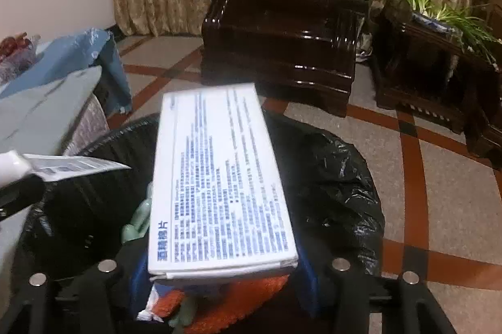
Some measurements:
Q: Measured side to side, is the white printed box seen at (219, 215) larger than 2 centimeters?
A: yes
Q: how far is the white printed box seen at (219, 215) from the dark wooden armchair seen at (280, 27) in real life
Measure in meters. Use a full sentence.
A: The dark wooden armchair seen at (280, 27) and the white printed box seen at (219, 215) sit about 1.196 meters from each other.
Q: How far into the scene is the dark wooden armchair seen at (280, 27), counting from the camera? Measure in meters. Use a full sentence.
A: The camera sees the dark wooden armchair seen at (280, 27) at a depth of 1.072 meters.
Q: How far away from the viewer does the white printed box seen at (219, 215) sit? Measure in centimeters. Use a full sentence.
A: From the viewpoint of this photo, the white printed box seen at (219, 215) is 9.5 centimeters away.
